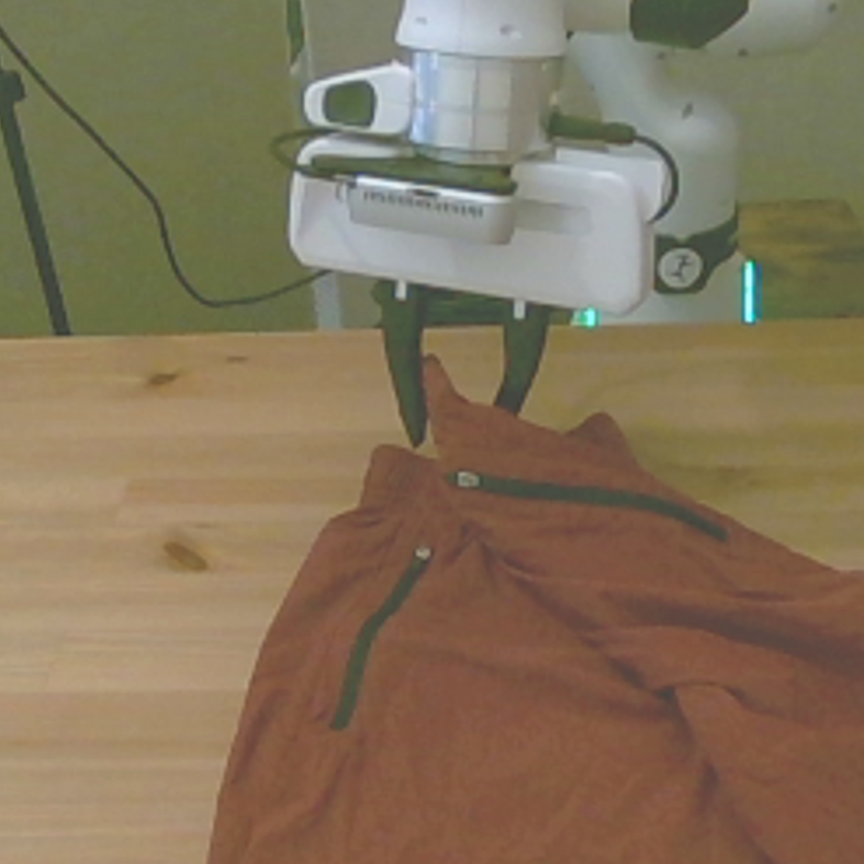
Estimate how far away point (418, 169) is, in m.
0.71
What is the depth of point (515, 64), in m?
0.67
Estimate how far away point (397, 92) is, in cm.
68.2
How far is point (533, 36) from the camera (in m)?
0.67
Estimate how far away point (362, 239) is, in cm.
74.0
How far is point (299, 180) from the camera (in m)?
0.73
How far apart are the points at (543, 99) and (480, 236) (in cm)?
7.8
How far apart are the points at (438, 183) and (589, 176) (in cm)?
8.2
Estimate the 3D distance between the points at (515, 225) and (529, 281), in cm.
3.0
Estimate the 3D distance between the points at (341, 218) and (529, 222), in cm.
10.7
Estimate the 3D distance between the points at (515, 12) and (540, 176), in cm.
8.2
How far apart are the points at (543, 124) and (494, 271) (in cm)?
8.1
